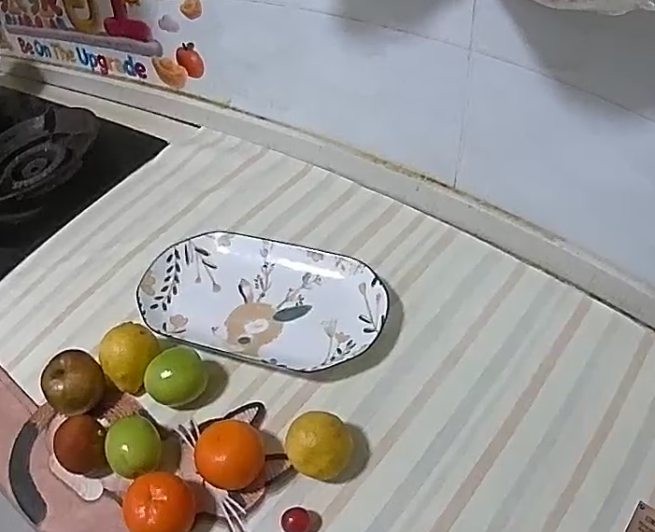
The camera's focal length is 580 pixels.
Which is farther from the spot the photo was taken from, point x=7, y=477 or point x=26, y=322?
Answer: point x=26, y=322
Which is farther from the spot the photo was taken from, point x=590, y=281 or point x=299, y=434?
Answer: point x=590, y=281
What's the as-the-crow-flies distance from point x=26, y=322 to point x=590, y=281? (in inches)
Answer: 26.2 inches
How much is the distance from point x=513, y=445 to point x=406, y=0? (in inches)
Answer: 17.9 inches
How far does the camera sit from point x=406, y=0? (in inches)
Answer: 21.7 inches
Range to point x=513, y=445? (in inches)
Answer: 19.4 inches
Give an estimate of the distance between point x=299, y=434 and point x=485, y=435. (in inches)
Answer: 6.9 inches
